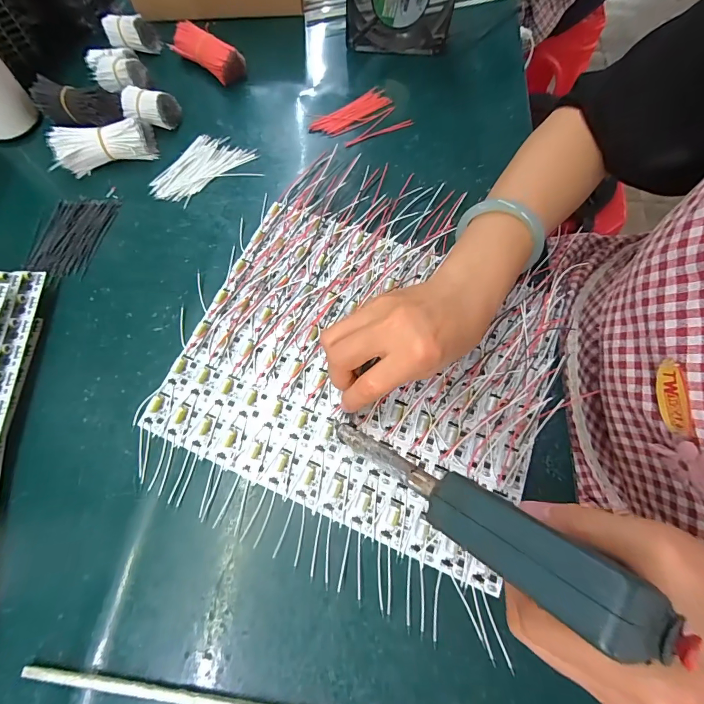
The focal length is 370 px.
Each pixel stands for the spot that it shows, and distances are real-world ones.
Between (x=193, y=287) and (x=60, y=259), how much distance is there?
0.429 feet

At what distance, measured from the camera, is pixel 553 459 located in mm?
298

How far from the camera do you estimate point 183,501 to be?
26.9 centimetres

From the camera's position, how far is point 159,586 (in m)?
0.253

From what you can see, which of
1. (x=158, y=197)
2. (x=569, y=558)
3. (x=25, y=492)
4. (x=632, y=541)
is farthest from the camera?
(x=158, y=197)

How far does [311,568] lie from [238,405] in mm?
129

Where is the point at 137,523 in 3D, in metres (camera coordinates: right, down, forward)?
(-0.155, 0.122, 0.263)

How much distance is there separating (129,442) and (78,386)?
0.067 m

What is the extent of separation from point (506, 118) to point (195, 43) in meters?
0.363

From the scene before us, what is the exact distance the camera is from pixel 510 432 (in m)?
0.298

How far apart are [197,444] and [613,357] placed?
30.9cm

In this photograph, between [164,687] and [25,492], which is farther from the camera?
[25,492]

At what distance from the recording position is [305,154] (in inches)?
15.11

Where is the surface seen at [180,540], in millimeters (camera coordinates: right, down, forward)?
(-123, 133, 262)

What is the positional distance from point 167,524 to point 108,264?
0.776ft

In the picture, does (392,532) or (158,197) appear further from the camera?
(158,197)

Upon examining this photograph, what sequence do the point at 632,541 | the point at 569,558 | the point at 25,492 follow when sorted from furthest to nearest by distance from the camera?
the point at 25,492, the point at 632,541, the point at 569,558

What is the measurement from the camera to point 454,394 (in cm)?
30.4

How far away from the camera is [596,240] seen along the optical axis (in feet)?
1.407

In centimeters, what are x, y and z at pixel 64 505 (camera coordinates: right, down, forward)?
(-21.0, 11.1, 26.3)

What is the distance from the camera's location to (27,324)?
289 mm

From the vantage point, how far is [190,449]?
0.925 ft

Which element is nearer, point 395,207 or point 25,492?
point 25,492
